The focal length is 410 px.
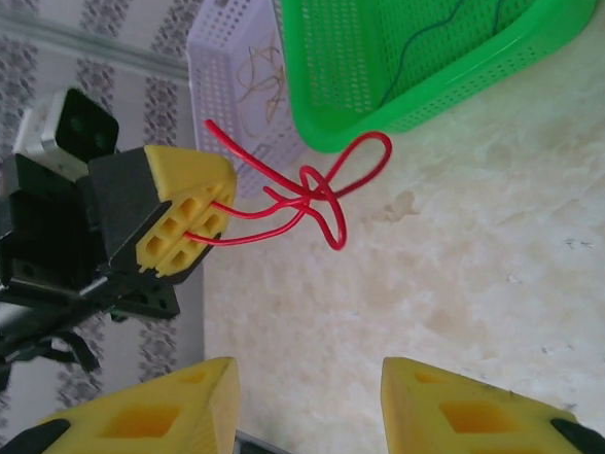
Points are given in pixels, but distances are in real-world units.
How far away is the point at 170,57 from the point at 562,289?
0.879m

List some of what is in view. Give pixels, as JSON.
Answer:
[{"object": "thin knotted red wire", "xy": [313, 188]}]

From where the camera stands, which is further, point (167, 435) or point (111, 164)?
point (111, 164)

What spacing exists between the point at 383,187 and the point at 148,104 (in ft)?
2.157

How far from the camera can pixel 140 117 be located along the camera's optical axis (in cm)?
86.1

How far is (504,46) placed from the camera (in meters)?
0.221

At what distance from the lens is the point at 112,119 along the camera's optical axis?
0.827 feet

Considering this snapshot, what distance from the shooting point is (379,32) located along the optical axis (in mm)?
430

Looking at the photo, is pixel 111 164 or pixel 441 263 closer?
pixel 111 164

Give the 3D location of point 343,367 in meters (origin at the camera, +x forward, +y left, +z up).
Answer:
(0.456, -0.046, -0.157)

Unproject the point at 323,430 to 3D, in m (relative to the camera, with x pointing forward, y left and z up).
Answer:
(0.476, -0.025, -0.240)

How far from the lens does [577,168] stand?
27.3 cm

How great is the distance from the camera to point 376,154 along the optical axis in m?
0.433

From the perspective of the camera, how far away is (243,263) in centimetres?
67.0

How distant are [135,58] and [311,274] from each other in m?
0.653

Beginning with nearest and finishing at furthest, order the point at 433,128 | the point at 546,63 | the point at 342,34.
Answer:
the point at 546,63
the point at 433,128
the point at 342,34

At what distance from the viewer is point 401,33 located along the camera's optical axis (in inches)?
15.92

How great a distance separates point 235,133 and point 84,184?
50.6 cm
